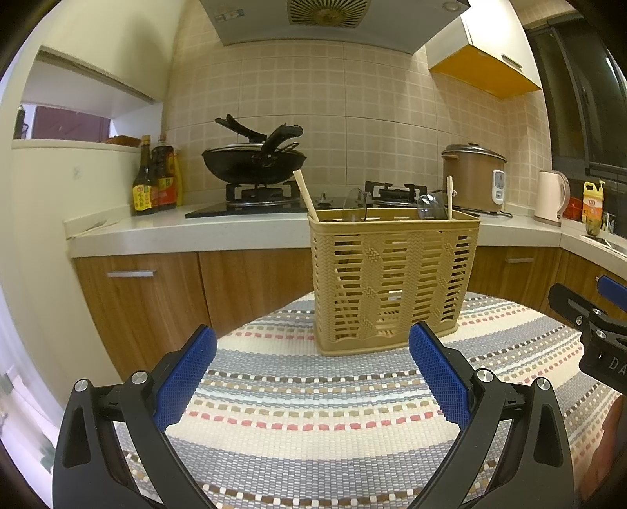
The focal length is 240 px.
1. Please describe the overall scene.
A gripper with blue pads reaches toward a beige plastic basket on a striped woven cloth. Behind it is a kitchen counter with wood-fronted cabinets, a gas stove holding a dark pan, some bottles, a cooker and a kettle. The wall is covered in beige tiles, with a range hood above the stove.
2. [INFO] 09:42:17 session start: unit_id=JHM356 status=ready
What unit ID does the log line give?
The unit ID is JHM356.
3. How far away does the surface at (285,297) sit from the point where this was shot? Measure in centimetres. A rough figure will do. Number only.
46
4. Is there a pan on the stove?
Yes, a dark one.
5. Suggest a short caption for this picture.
Gripper facing a plastic basket in a kitchen
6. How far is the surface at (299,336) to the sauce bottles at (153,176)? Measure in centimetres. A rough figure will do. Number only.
75
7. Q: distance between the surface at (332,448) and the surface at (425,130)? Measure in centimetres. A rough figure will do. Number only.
118
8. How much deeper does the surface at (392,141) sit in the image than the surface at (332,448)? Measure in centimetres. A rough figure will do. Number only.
78
